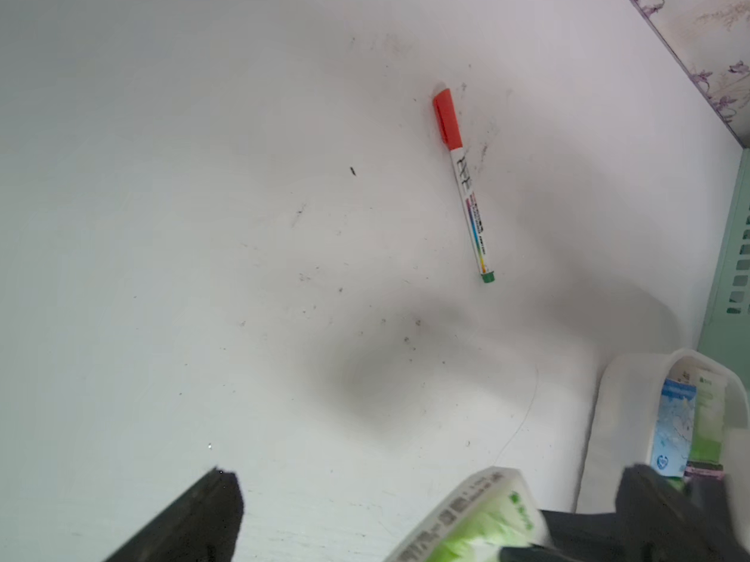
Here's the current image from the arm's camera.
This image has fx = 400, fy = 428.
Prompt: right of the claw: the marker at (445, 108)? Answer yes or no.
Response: yes

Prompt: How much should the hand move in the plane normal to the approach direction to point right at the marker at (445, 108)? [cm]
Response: 1.0 cm to the right, 4.6 cm up

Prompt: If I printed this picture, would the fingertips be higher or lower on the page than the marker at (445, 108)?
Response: lower

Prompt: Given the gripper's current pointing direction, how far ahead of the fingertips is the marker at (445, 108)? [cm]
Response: 25.6 cm

